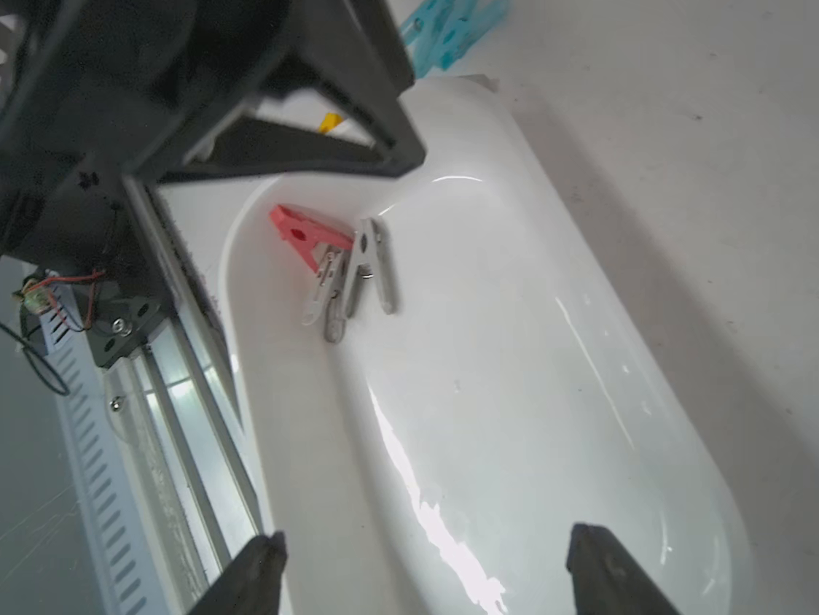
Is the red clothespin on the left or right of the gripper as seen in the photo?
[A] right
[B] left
B
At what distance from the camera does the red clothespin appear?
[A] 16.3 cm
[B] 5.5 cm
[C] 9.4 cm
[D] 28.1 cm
D
